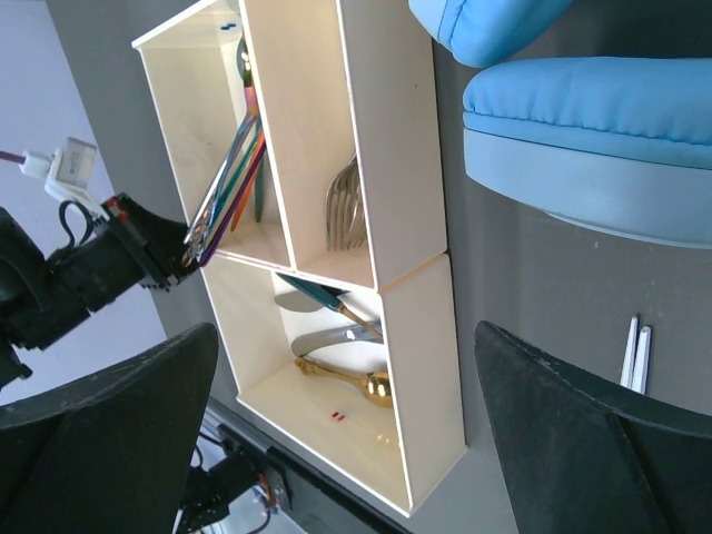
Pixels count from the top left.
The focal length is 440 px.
How far must I translate sideways so my jaws align with the teal-handled utensil at (323, 295)?
Answer: Maybe 2.4 cm left.
Should the end effector go left or right so it's aligned with the shiny gold spoon?
Answer: The shiny gold spoon? right.
Would the hand remain short of the teal-handled utensil at (323, 295) following a 28 cm forward move along its axis?
Answer: no
The shiny gold spoon: how far in front of the fingers, along the direction the hand points?
Answer: Around 8.2 cm forward.
